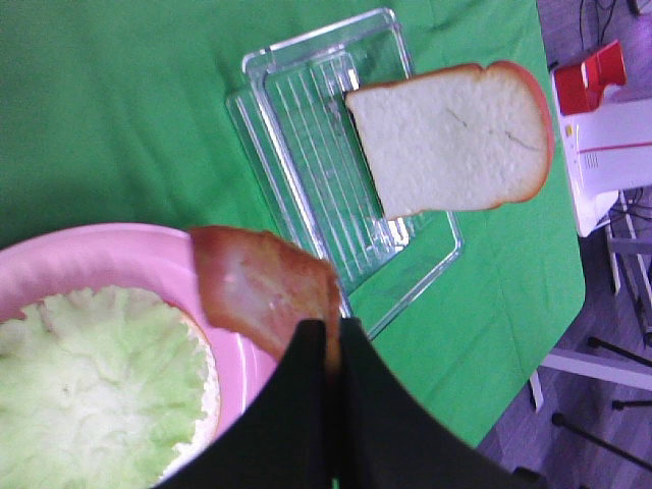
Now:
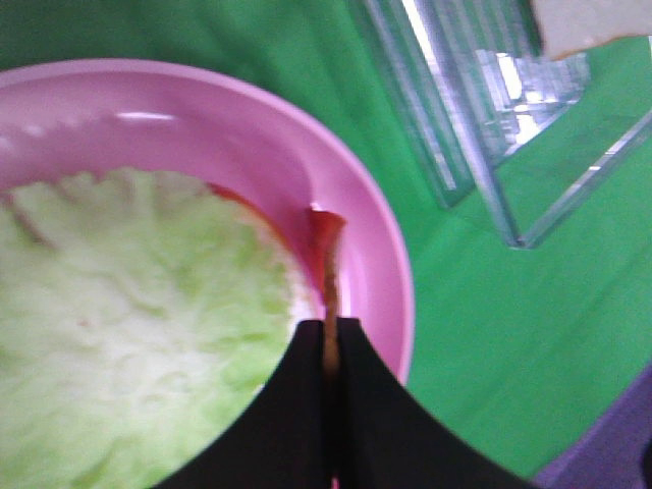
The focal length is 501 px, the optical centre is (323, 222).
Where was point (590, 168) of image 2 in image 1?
[409, 294]
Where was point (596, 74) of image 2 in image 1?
[419, 230]
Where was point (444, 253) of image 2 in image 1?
hidden
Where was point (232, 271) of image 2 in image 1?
[169, 356]
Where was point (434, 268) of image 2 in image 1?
hidden
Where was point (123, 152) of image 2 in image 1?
[105, 273]
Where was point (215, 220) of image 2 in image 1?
[162, 321]
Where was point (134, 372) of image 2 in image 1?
[92, 428]
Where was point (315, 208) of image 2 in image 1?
[226, 314]
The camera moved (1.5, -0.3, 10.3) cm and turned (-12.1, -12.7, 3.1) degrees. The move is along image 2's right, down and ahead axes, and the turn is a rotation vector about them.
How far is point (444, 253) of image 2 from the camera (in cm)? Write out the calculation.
Same point in image 1: hidden, so can't triangulate
Depth by eye ≈ 26.6 cm
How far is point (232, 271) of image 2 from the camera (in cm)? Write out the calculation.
Same point in image 1: (169, 356)
Lens distortion: small
Corrected for the turn = (169, 356) rotated by (12.1, 12.7, -3.1) degrees = (292, 248)
Disparity in x = 292 − 232 = 60 px
Pixels from centre = 292 − 323 = -31 px
Depth = (focal length × move right − pixels from centre × move ahead) ÷ disparity = (501 × 1.5 − (-31) × 10.3) ÷ 60 = (751.5 − (-319.3)) ÷ 60 = 1070.8 ÷ 60 = 17.8 cm
